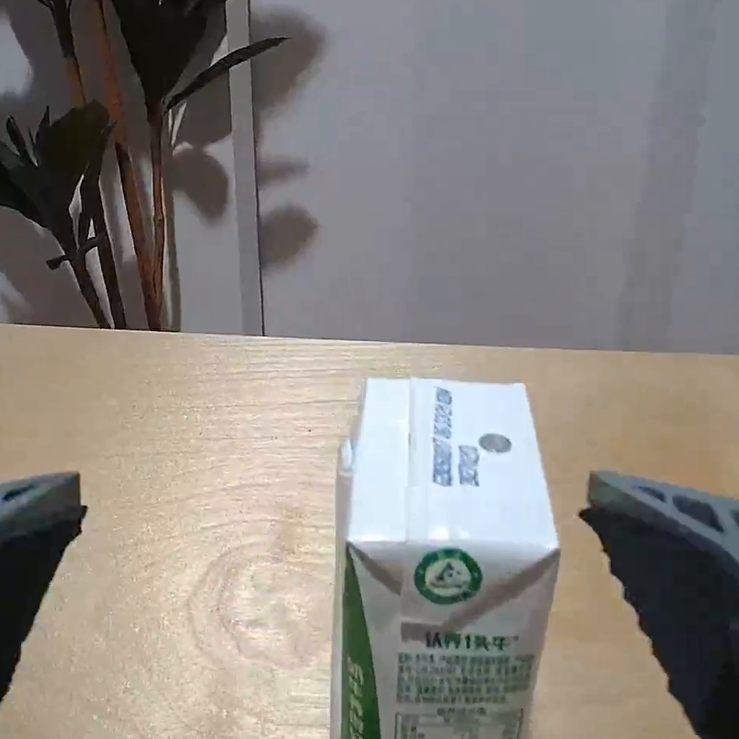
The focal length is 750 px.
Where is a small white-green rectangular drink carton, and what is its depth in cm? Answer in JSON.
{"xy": [448, 550], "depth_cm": 11.9}
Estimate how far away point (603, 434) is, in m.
0.339
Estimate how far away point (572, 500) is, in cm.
30.0
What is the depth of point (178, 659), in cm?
23.4
